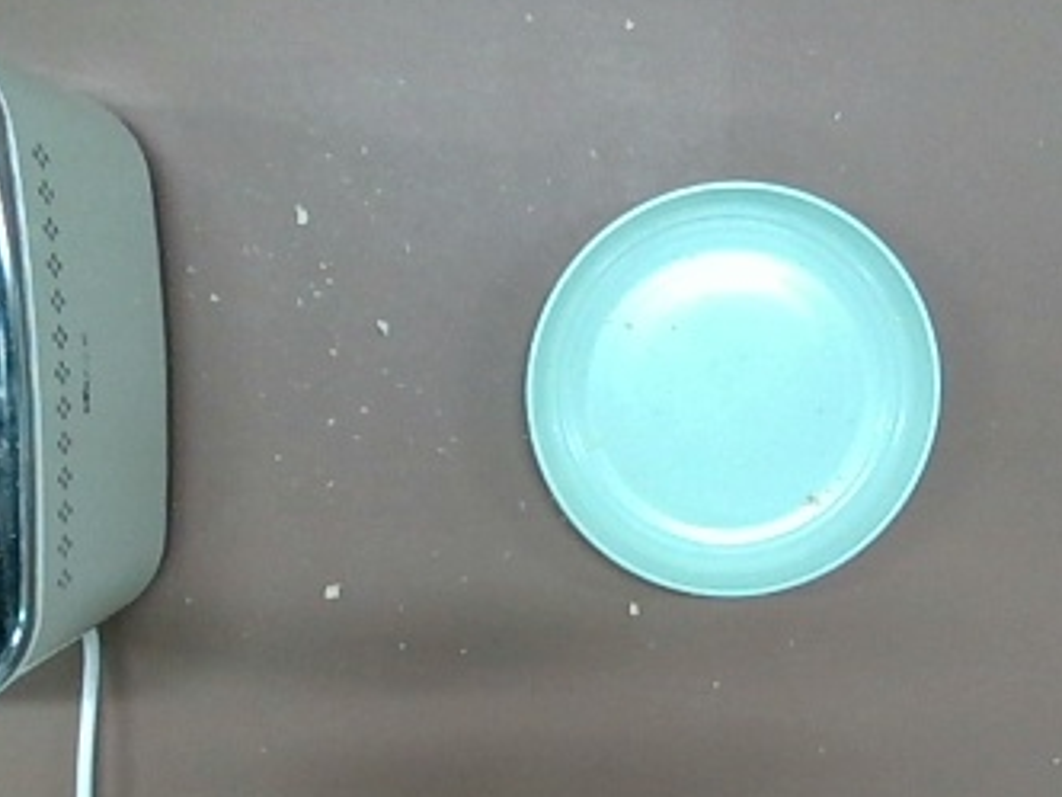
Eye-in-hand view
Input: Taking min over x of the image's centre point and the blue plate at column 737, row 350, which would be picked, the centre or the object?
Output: The centre.
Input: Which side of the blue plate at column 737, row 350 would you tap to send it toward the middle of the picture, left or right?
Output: Right.
